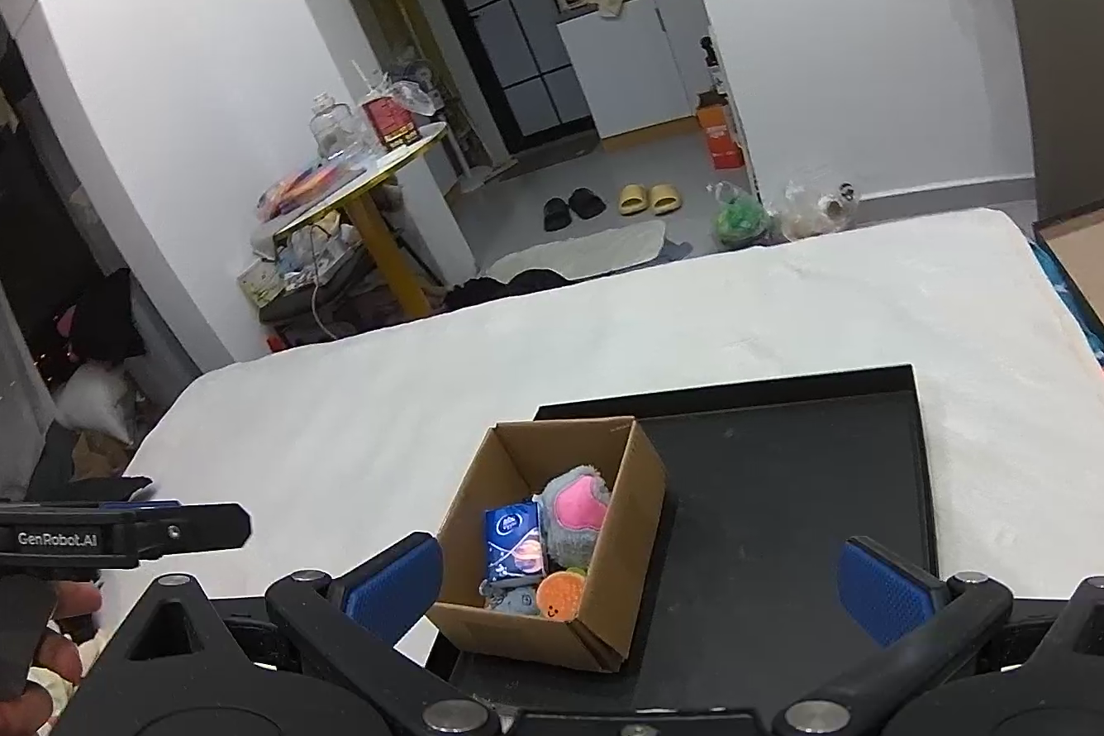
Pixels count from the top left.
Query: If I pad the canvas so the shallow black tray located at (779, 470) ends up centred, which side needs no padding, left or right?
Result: left
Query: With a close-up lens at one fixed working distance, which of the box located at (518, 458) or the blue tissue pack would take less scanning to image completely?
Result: the blue tissue pack
